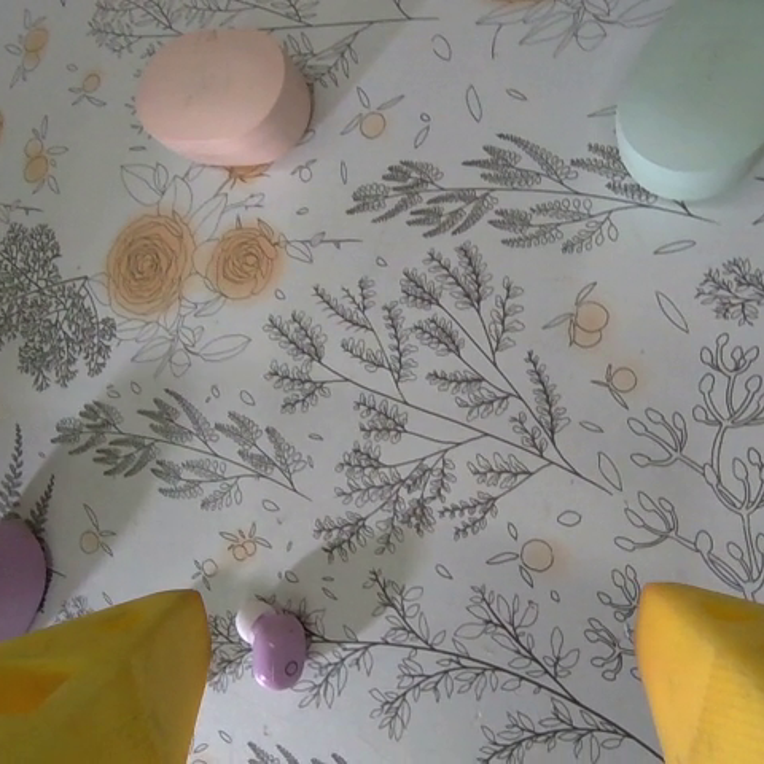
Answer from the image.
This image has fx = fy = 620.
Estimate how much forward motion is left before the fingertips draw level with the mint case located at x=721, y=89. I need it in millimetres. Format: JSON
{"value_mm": 97}

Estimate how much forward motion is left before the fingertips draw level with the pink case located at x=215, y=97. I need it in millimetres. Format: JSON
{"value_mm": 151}

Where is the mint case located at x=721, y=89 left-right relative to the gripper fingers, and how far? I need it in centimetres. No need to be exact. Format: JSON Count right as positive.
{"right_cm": 7}

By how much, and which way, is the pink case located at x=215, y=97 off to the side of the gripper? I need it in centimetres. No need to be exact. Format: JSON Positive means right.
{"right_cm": -6}

